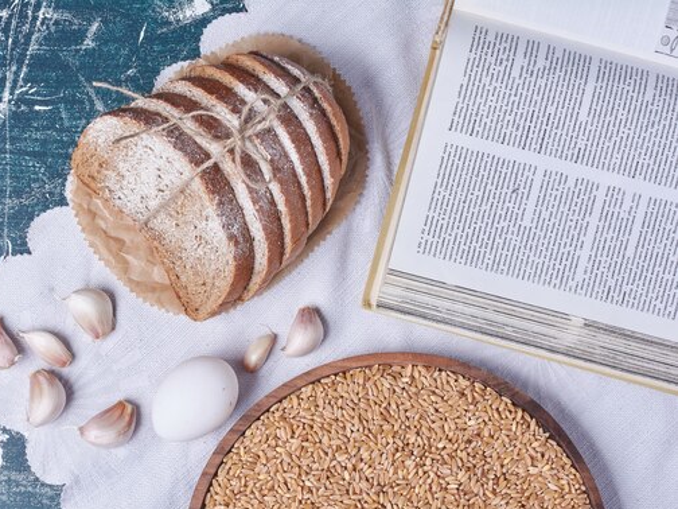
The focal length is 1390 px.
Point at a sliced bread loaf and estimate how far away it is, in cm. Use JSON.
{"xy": [234, 175], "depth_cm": 75.1}
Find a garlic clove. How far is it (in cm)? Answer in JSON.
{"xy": [110, 426], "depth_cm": 81.8}
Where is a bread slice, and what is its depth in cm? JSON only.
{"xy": [171, 204], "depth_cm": 76.8}
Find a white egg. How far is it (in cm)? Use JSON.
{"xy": [194, 399], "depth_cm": 79.5}
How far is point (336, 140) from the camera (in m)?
0.771
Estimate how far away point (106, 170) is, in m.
0.775
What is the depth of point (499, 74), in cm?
77.6
